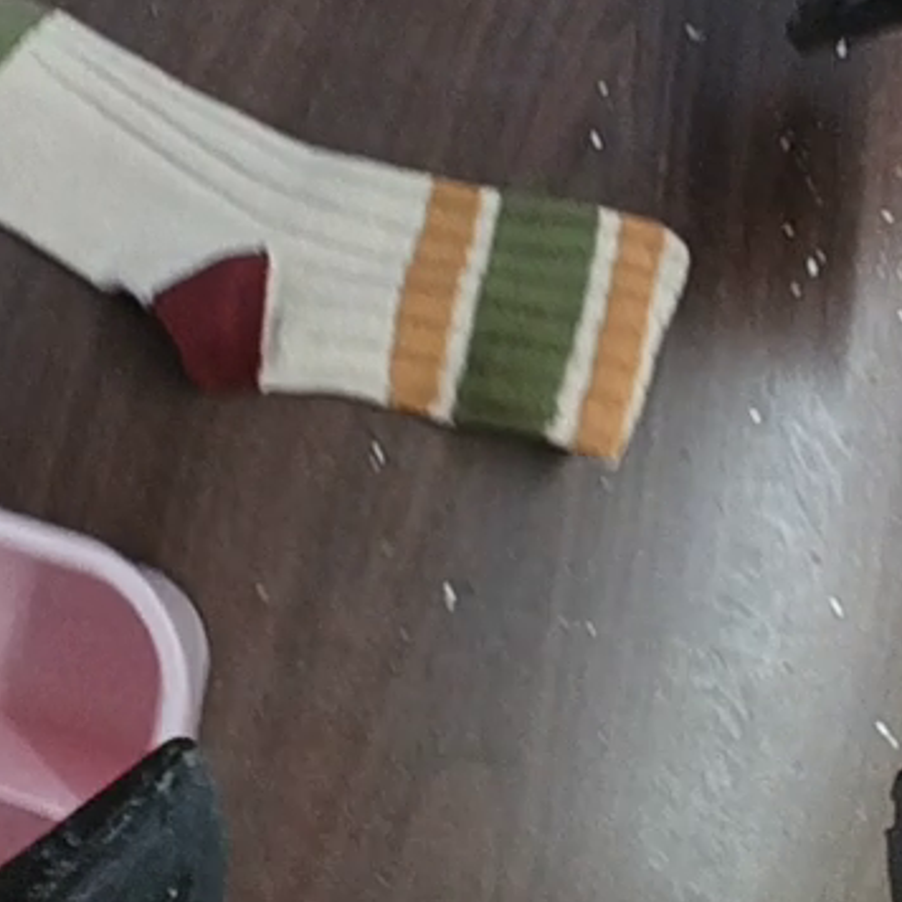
Q: Hit the sock @ (x=305, y=269) sideways toward the nearest side edge of the frame. Which way is that, left or right?
A: Left
Q: Pushing the sock @ (x=305, y=269) leftward: does that bring it nearer the image centre?
A: No
